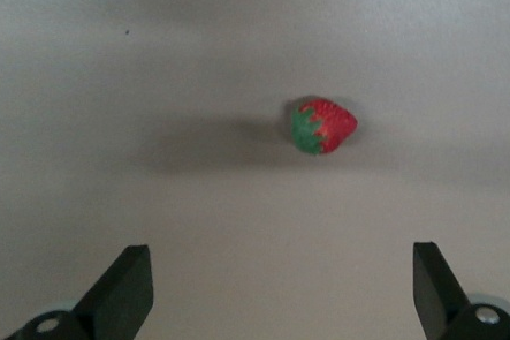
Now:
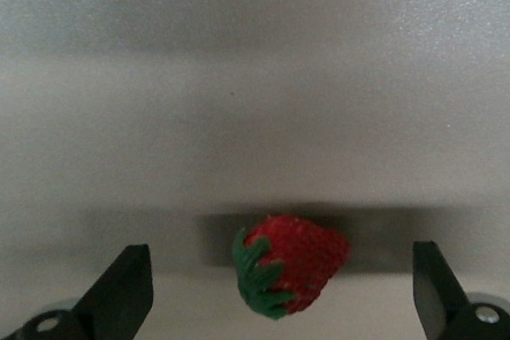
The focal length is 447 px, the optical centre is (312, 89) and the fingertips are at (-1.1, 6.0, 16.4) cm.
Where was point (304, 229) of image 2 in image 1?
[334, 109]
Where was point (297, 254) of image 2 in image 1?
[331, 119]
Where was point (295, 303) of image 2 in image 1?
[327, 144]
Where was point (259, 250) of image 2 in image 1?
[309, 114]
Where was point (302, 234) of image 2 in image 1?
[333, 110]
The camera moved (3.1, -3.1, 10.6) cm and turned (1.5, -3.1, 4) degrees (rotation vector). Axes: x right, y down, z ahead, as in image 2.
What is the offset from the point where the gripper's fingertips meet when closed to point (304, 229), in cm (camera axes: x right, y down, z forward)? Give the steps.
Match in image 1: (334, 109)
Lens distortion: small
With the camera's turn undone = (334, 109) rotated by (-1.5, 3.1, -4) degrees = (360, 118)
Parallax in y = 118 - 229 = -111 px
Pixels from centre = 118 - 89 = 29 px
Depth = (focal length * move down - pixels from centre * move ahead) / parallax = (447 * (-3.1) - 29 * 10.6) / (-111) = (-1385.7 - 307.4) / (-111) = -1693.1 / (-111) = 15.3 cm
Right of the camera = (x - centre x) * depth / focal length = (304 - 312) * 15.3 / 447 = -0.3 cm
Down from the camera = (y - centre y) * depth / focal length = (229 - 89) * 15.3 / 447 = 4.8 cm
From the fingertips = (right, down, depth) - fingertips = (-0.3, 4.8, 15.3) - (-1.1, 6.0, 16.4) = (0.8, -1.2, -1.1) cm
Between the fingers? maybe
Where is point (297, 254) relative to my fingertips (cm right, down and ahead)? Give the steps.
Match in image 1: (331, 119)
Lens distortion: small
With the camera's turn undone = (331, 119) rotated by (-1.5, 3.1, -4) degrees = (358, 129)
Parallax in y = 129 - 254 = -125 px
Pixels from centre = 129 - 89 = 40 px
Depth = (focal length * move down - pixels from centre * move ahead) / parallax = (447 * (-3.1) - 40 * 10.6) / (-125) = (-1385.7 - 424) / (-125) = -1809.7 / (-125) = 14.5 cm
Right of the camera = (x - centre x) * depth / focal length = (297 - 312) * 14.5 / 447 = -0.5 cm
Down from the camera = (y - centre y) * depth / focal length = (254 - 89) * 14.5 / 447 = 5.4 cm
From the fingertips = (right, down, depth) - fingertips = (-0.5, 5.4, 14.5) - (-1.1, 6.0, 16.4) = (0.6, -0.6, -1.9) cm
Between the fingers? yes
